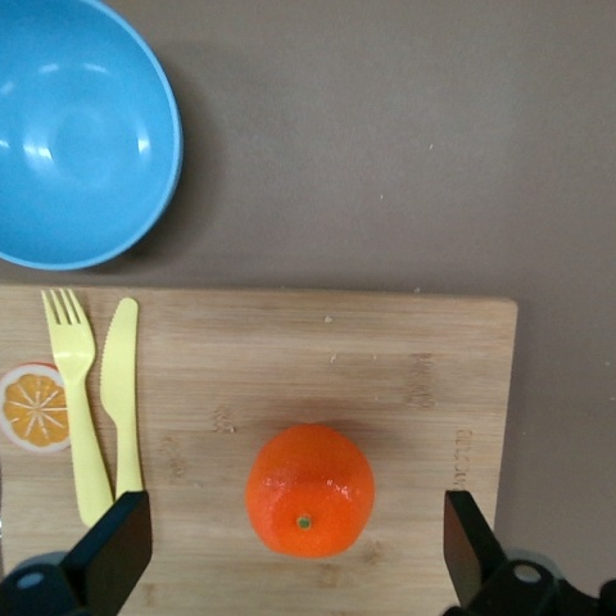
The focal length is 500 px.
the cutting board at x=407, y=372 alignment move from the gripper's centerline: Right: 6 centimetres, up: 1 centimetre.
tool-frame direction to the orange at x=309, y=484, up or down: Shift down.
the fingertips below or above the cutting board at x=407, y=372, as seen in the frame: Below.
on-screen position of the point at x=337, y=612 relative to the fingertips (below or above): Below.
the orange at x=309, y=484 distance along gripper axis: 10 centimetres.
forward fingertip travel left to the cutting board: 15 centimetres.
